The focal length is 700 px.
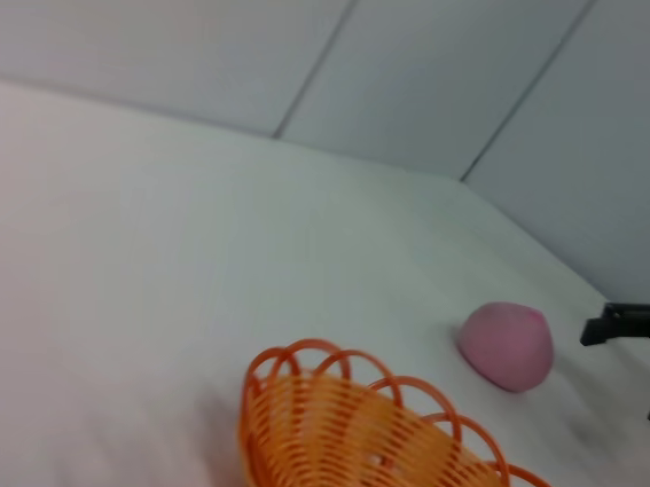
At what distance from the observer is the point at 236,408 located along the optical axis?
0.294 metres

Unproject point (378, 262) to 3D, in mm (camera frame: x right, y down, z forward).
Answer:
(40, 14, 516)

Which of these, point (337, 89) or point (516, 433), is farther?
point (337, 89)

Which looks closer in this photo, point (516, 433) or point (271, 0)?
point (516, 433)

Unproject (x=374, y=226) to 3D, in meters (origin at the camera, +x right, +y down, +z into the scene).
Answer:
(0.041, -0.014, 0.573)

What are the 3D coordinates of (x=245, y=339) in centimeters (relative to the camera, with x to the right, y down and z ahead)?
(-3.8, 4.7, 33.8)

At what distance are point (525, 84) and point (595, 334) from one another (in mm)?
430

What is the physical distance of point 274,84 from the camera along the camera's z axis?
1.887ft

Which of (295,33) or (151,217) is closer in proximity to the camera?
(151,217)

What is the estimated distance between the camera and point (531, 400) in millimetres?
469

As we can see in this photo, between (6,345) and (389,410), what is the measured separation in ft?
0.500

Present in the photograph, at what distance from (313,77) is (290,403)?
378mm

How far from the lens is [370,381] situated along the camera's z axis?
1.218ft

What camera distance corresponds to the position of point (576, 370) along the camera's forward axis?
1.857 ft

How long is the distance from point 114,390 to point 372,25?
1.397 ft

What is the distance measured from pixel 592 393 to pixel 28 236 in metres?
0.427

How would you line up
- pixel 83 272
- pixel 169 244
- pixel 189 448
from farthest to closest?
pixel 169 244 > pixel 83 272 > pixel 189 448

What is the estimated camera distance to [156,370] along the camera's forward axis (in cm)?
28.5

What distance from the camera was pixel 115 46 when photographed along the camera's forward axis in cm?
46.2

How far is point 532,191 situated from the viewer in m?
0.845

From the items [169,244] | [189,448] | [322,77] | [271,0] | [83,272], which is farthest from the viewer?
[322,77]

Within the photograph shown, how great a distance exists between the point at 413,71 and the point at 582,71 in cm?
25.2

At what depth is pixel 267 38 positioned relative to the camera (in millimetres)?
538
